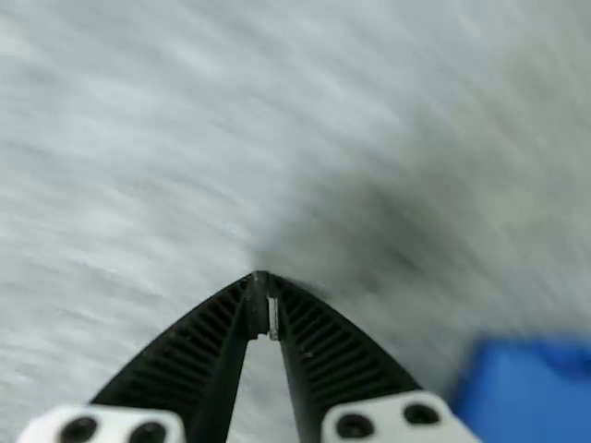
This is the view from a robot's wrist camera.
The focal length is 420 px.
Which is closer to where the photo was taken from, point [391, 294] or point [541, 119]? point [541, 119]
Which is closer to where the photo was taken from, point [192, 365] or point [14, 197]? point [192, 365]
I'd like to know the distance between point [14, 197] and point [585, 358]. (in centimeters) 19.0
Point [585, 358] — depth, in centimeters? 14.0
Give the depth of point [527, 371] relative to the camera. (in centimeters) 14.2
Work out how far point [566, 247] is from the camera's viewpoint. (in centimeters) 12.8
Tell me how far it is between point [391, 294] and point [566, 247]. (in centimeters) 5.4
